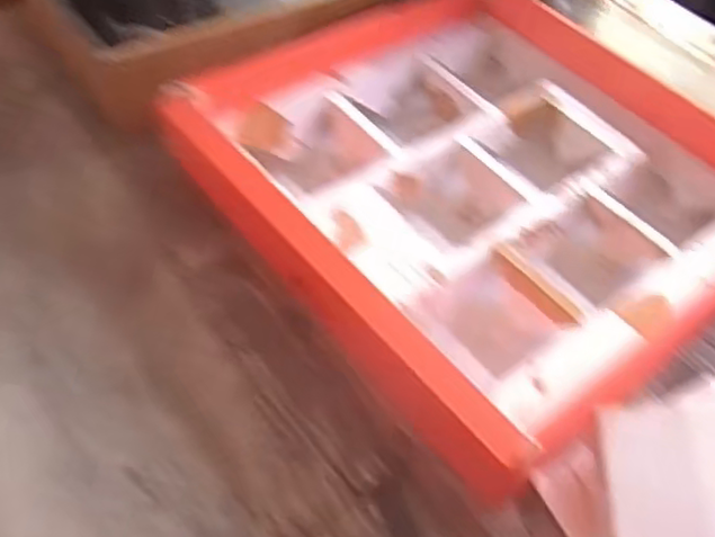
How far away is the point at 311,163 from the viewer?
0.610 m

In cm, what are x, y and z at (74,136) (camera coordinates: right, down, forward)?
(-22.9, -11.0, 65.6)

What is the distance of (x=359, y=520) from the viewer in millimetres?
439

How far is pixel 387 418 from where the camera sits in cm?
47.3

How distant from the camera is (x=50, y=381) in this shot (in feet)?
1.643

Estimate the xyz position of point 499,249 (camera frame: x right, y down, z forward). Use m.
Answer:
(0.102, -0.014, 0.516)

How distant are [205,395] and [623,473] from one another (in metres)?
0.260

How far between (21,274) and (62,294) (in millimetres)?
37

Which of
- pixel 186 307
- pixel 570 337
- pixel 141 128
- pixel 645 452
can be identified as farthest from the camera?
pixel 141 128

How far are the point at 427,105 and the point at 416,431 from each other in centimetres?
31.2

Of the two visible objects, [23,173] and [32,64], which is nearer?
[23,173]

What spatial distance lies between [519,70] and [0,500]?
1.671 feet

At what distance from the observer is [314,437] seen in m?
0.472

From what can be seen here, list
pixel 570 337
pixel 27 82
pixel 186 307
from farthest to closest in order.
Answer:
pixel 27 82, pixel 186 307, pixel 570 337

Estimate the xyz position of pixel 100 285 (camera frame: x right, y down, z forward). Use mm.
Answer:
(-173, 11, 546)

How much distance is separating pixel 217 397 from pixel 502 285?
204mm

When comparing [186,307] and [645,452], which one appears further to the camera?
[186,307]

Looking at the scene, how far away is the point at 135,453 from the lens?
47.0 centimetres

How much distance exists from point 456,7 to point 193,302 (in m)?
0.361

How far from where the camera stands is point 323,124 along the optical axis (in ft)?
2.039

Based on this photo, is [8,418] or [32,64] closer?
[8,418]

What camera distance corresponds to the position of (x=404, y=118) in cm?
64.6

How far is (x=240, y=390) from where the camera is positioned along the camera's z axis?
0.493 meters
